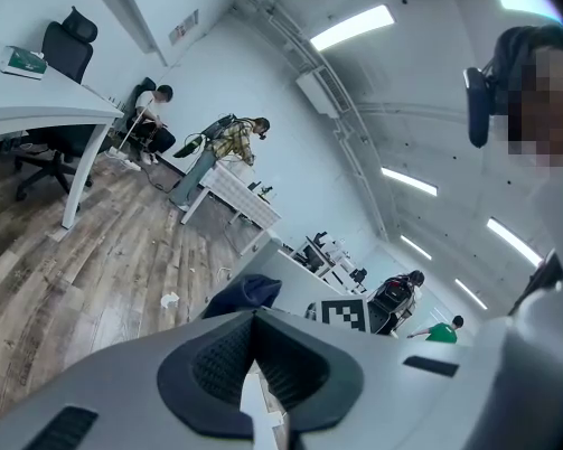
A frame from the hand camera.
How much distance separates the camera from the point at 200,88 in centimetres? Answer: 218 cm
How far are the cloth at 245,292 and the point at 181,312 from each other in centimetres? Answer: 93 cm
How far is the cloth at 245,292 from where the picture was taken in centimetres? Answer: 22 cm
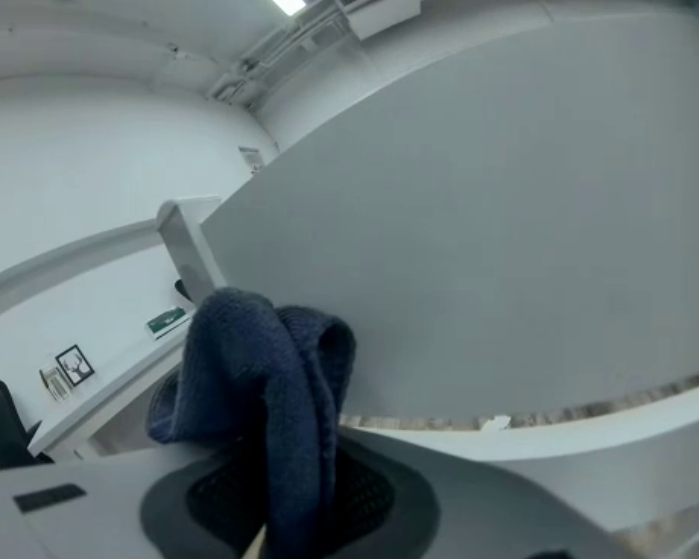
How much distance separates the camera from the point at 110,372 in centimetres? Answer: 83 cm
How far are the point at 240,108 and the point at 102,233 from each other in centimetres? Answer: 271 cm
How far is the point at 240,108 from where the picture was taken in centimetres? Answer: 264 cm
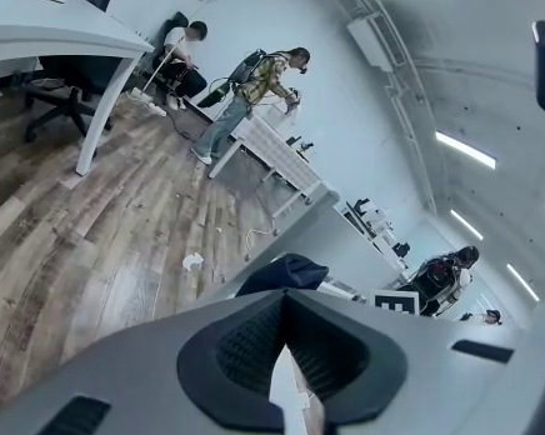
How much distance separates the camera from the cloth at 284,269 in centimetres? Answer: 23 cm
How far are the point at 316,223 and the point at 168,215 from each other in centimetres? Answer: 110 cm
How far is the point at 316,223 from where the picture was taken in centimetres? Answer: 25 cm
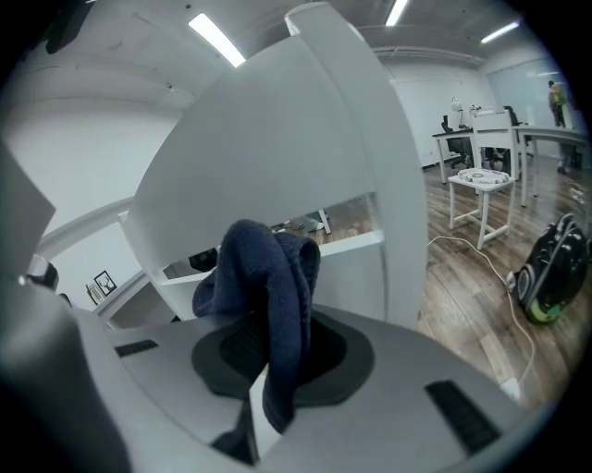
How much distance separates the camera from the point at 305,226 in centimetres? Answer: 224 cm
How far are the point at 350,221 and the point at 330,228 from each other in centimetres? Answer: 27 cm
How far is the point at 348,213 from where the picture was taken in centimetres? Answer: 196 cm
